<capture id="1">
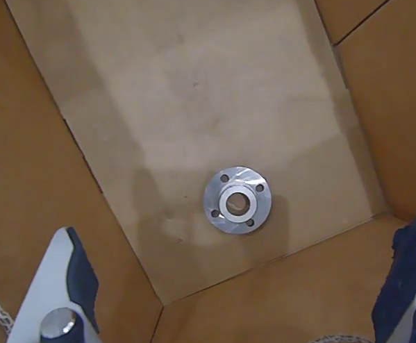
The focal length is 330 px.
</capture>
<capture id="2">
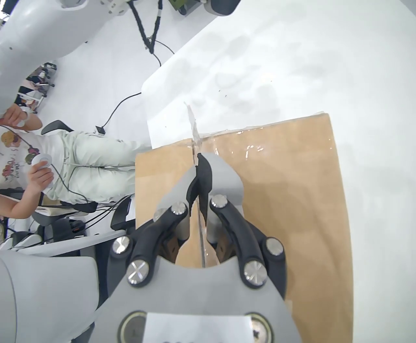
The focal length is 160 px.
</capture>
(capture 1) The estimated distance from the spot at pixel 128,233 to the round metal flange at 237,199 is 0.097 m.
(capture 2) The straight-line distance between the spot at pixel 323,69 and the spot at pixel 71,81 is 3.193 m.
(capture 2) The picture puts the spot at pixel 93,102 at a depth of 1.821 m.
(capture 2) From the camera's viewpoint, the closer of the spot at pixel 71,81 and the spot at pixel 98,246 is the spot at pixel 98,246.
